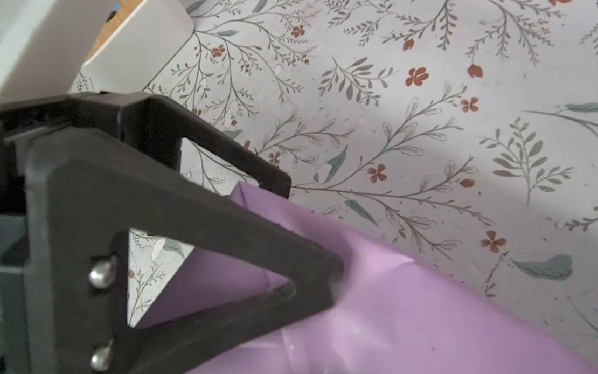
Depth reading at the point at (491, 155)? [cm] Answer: 24
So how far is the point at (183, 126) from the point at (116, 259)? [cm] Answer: 11
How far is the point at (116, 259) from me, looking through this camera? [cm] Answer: 8
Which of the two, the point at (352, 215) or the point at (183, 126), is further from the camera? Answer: point at (352, 215)
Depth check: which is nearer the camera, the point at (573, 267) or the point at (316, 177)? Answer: point at (573, 267)
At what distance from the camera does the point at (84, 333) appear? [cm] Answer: 8
